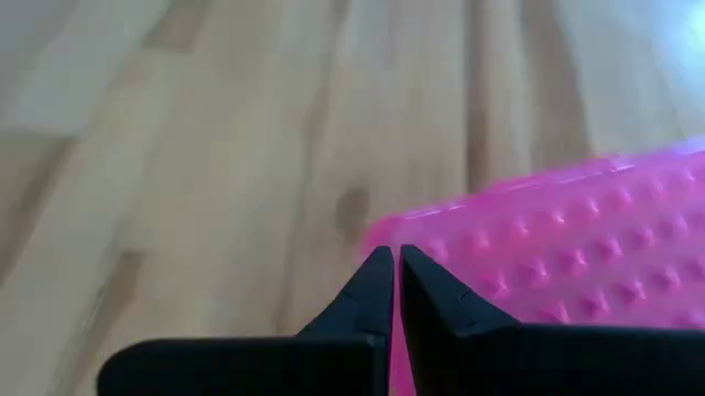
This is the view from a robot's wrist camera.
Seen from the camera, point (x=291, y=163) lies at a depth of 20.0 centimeters.
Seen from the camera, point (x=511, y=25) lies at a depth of 26.5 centimeters.
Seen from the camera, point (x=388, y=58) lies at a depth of 23.8 centimeters.
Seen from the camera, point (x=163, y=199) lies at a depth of 18.3 centimeters.
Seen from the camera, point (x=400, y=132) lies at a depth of 21.7 centimeters.
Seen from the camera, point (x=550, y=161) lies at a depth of 22.3 centimeters.
